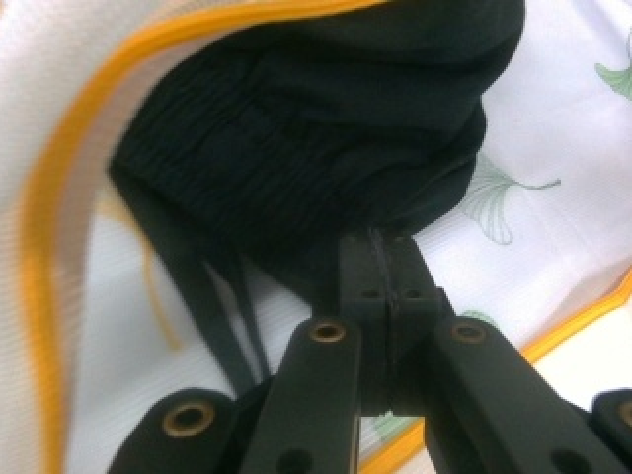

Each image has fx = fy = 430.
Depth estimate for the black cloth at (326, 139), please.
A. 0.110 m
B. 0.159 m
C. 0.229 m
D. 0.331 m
A.
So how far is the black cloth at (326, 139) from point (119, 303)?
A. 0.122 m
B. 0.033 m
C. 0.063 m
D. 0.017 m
C.
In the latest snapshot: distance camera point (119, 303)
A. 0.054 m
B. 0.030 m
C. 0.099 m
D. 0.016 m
C.
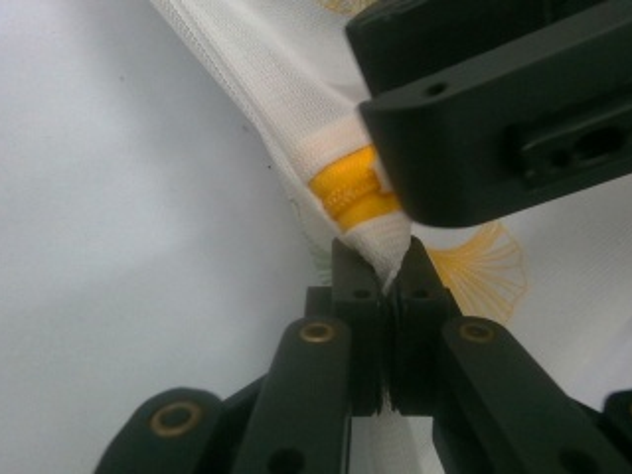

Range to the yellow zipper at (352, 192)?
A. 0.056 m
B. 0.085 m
B.
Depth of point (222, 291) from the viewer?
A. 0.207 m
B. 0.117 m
B.
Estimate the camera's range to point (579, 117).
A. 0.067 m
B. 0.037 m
A.
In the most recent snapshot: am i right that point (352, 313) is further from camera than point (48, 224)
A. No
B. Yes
A.
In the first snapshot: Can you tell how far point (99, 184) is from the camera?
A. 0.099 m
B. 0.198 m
A.
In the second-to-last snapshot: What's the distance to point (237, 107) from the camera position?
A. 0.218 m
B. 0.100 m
B.
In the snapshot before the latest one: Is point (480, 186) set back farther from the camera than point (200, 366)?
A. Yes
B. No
A.
